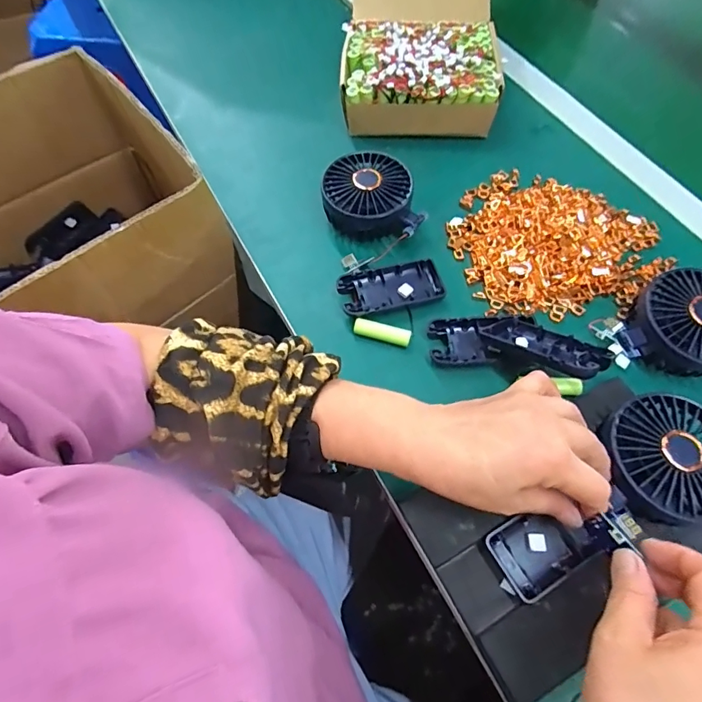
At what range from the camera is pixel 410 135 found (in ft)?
1.654

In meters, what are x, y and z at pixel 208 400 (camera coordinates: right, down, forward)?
(-0.088, 0.030, 0.276)

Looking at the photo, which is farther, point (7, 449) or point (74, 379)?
point (74, 379)

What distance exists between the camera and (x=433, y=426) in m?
0.269

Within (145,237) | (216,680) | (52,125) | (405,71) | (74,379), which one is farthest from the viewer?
(52,125)

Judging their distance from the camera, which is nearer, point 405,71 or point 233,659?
point 233,659

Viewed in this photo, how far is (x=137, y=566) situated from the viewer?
187mm

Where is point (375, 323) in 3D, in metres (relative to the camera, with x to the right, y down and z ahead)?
(0.021, -0.024, 0.389)

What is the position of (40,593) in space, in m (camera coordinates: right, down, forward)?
(-0.109, 0.085, 0.157)

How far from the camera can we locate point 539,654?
27.4 centimetres

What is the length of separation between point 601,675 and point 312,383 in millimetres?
204

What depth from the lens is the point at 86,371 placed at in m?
0.244

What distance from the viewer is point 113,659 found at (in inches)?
6.61

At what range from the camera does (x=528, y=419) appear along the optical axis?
0.259m

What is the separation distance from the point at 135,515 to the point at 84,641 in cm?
4.8

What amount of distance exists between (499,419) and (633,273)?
0.261m

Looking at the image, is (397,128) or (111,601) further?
(397,128)

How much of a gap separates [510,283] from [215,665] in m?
0.362

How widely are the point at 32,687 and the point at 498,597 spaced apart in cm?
25.4

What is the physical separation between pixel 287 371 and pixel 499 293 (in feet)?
0.760

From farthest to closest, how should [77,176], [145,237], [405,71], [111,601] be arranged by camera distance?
[77,176]
[405,71]
[145,237]
[111,601]

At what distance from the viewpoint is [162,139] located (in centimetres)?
57.1

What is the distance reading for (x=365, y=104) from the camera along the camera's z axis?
1.559 ft
